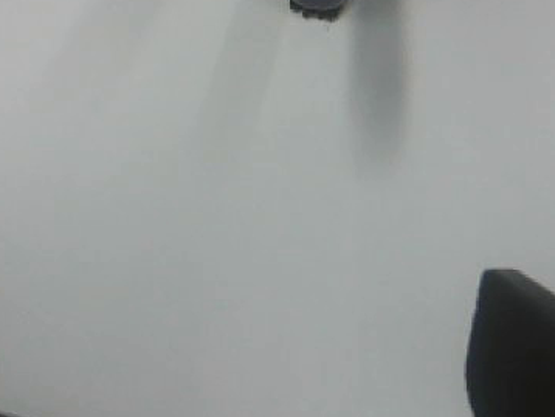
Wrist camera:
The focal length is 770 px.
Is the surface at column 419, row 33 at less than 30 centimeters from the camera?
no
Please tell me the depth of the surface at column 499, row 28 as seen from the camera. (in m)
Depth: 0.489 meters.
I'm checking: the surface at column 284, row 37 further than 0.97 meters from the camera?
no
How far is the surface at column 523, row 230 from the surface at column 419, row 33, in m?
Straight line: 0.147 meters.
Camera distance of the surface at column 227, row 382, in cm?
35.6 centimeters or so.
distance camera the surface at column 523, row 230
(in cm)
The surface at column 523, row 230 sits about 40.6 centimeters away.
